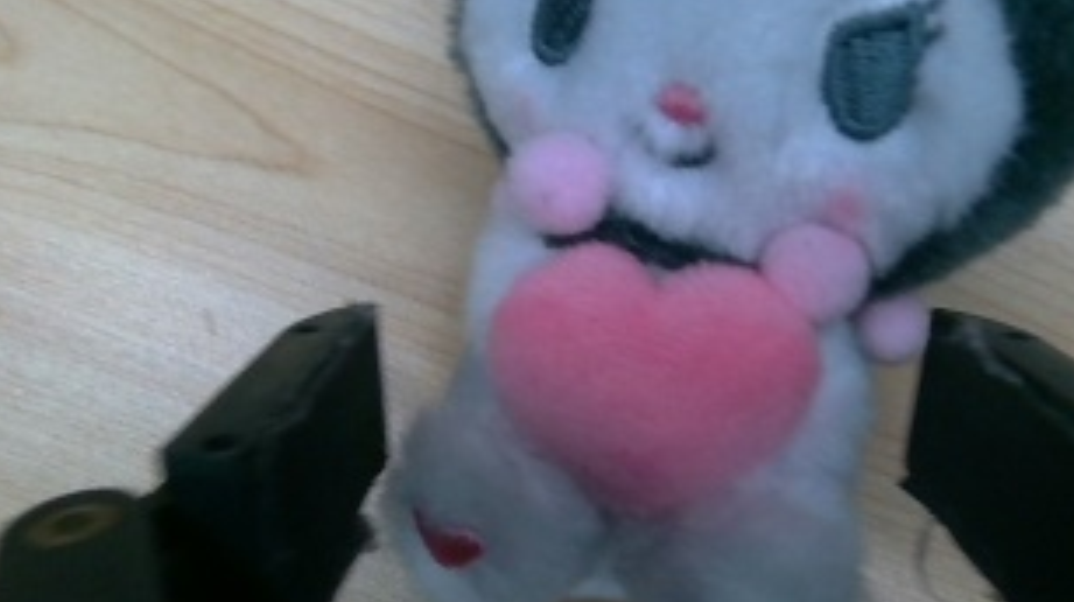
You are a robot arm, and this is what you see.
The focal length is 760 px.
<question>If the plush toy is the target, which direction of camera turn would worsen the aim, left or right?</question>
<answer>left</answer>
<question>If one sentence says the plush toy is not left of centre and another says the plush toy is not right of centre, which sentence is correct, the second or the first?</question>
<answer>the first</answer>
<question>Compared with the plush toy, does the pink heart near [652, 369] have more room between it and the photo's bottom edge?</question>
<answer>no</answer>
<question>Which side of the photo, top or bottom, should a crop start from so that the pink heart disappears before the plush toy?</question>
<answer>bottom</answer>
